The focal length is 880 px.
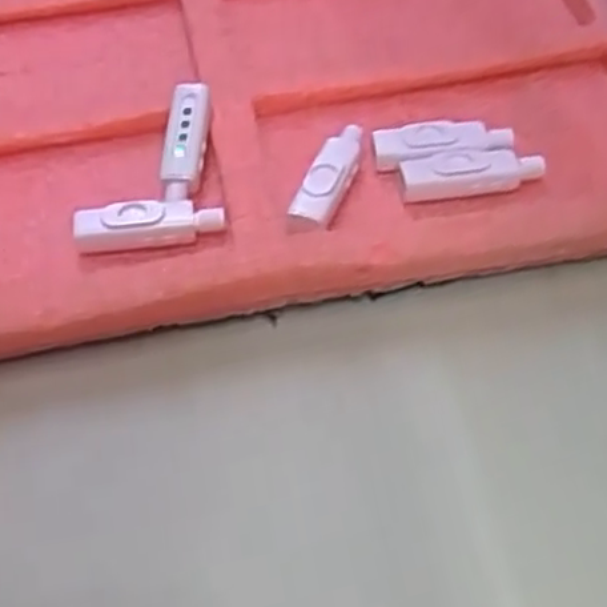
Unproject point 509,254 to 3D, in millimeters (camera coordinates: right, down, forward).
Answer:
(75, -18, 325)

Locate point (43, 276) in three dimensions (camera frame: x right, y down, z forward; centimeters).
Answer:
(-9.5, -1.0, 31.7)

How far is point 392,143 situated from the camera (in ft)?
1.166

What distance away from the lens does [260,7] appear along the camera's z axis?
426 millimetres

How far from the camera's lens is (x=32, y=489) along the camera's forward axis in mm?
293

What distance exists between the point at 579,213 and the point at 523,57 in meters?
0.103

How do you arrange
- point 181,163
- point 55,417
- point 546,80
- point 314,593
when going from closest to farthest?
point 314,593, point 55,417, point 181,163, point 546,80

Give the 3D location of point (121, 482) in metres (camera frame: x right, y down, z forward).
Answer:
(-0.061, 0.060, 0.294)

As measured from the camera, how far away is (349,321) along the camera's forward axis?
0.336 metres

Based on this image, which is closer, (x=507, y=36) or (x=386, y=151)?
(x=386, y=151)

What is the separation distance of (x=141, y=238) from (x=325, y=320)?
2.99 inches

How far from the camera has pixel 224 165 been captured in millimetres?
350

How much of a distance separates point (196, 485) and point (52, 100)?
0.634 feet

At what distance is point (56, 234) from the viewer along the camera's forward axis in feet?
1.098

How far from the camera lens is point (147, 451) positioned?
29.9 centimetres

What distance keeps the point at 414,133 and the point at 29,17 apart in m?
0.204

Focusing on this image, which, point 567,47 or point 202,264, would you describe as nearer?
point 202,264

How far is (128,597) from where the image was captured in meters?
0.276

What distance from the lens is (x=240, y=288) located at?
0.311 m

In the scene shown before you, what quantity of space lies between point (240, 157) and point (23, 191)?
89 millimetres

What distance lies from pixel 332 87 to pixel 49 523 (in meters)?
0.214

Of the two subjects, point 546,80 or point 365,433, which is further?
point 546,80

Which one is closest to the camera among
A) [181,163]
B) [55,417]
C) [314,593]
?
[314,593]
